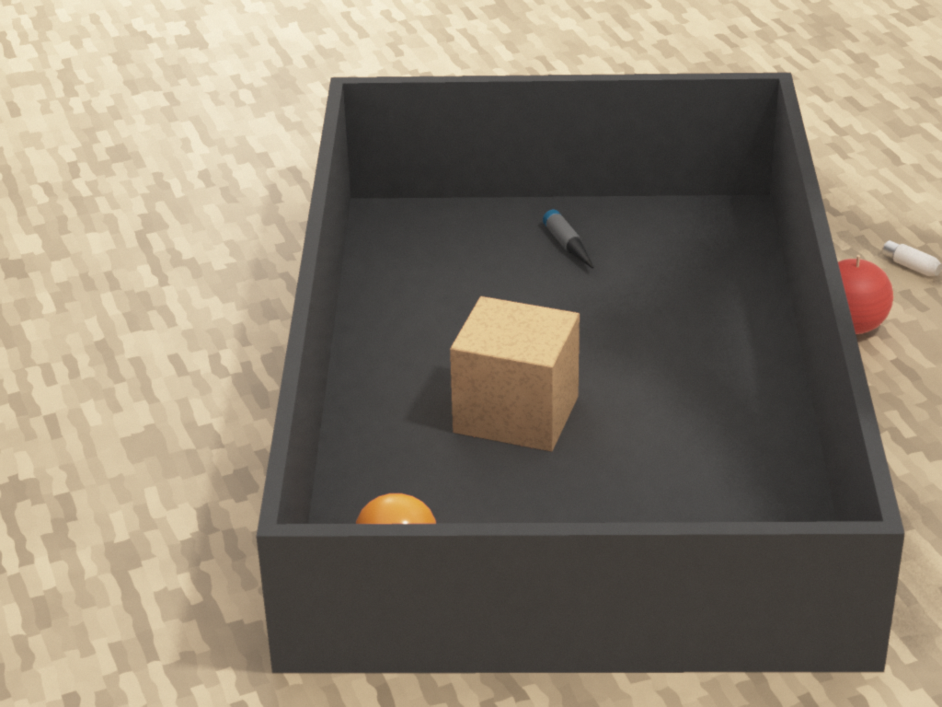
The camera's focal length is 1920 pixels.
does the marker at x=566, y=236 sit closer to the lens than the spot at x=488, y=40 does
1: Yes
2: No
1
The plug at x=913, y=259 to the box at x=515, y=373, how far?
1: 0.66 metres
2: 0.41 metres
2
Quick one: the box at x=515, y=373 nearer the lens than the plug at x=913, y=259?
1: No
2: Yes
2
Determine whether the spot at x=710, y=267 is located at a distance greater than 2 metres from the camera.
1: Yes
2: No
2
